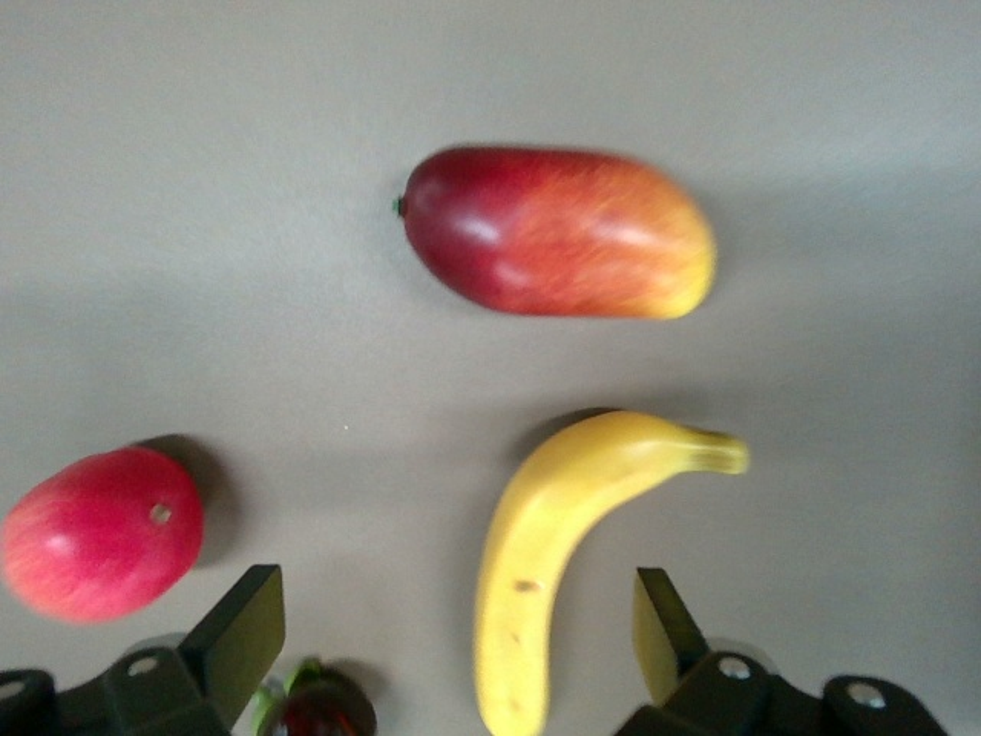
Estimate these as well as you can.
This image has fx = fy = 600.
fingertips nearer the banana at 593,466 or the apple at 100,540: banana
